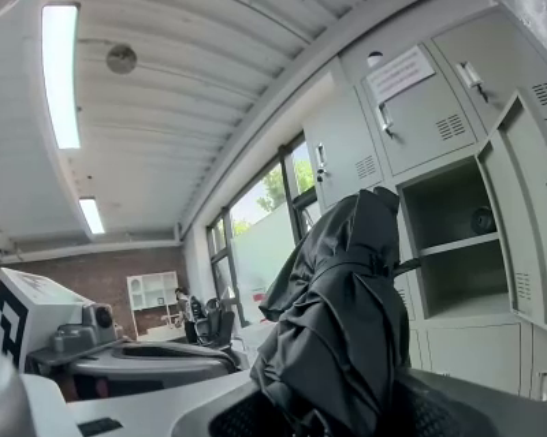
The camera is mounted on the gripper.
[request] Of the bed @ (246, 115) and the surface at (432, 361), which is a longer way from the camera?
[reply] No bed visible.
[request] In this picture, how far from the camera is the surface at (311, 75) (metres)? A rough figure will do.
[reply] About 1.58 m.
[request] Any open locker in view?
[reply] Yes.
